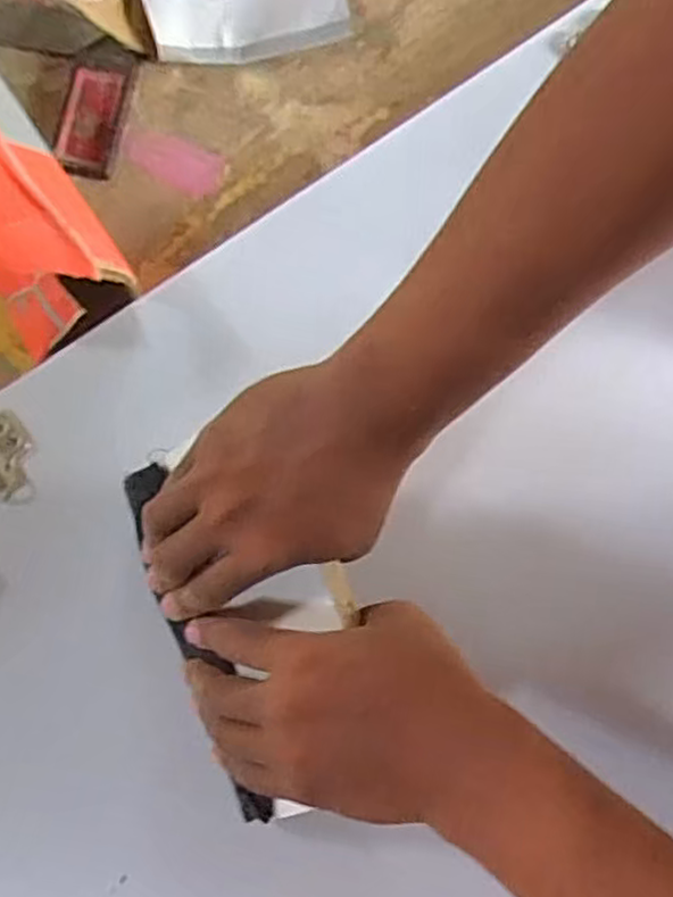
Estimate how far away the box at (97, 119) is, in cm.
53.3
